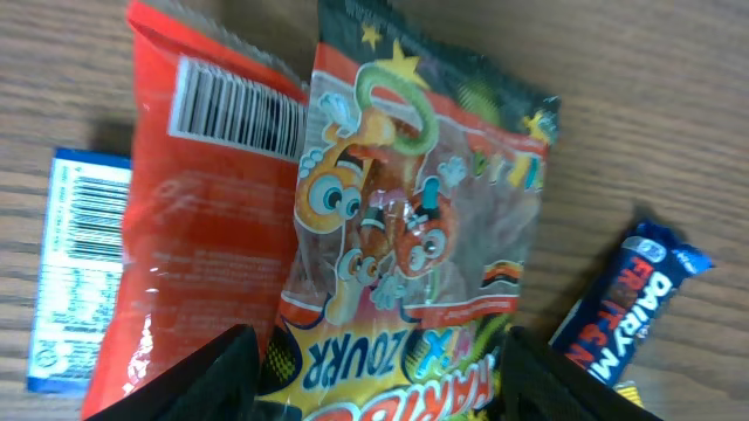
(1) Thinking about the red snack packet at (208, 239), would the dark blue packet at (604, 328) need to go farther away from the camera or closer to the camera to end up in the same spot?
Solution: closer
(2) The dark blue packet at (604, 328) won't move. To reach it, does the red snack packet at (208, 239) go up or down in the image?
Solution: down
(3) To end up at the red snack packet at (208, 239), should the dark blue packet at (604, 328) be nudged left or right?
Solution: left
